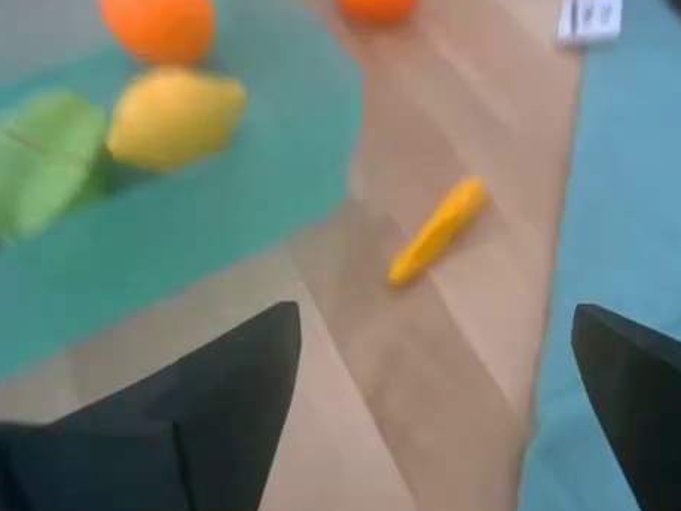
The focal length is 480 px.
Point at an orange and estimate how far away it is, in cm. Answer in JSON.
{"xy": [158, 15], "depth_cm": 23.3}
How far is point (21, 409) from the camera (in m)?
0.17
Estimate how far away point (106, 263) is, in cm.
15.9
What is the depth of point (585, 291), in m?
0.20
